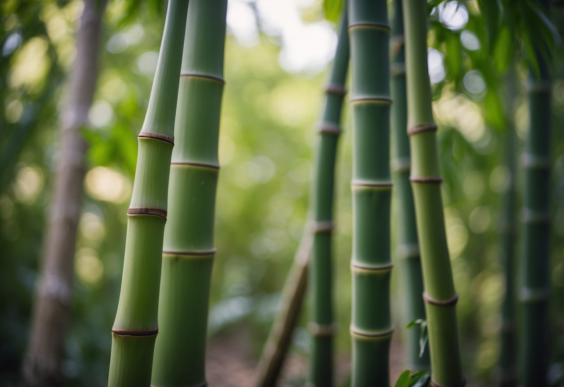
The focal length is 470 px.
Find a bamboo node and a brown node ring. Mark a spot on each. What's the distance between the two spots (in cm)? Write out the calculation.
Bamboo node: at (190, 252), depth ≈ 68.4 cm
Brown node ring: at (148, 211), depth ≈ 60.9 cm
Difference across the image ≈ 7.4 cm
Depth difference = 68.4 - 60.9 = 7.5 cm
Total distance = √(difference across the image² + depth difference²) = √(7.4² + 7.5²) = 10.5 cm
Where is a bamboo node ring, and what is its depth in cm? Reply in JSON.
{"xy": [371, 333], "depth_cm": 80.5}
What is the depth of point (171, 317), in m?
0.683
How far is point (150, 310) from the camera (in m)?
0.617
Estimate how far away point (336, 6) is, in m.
0.983
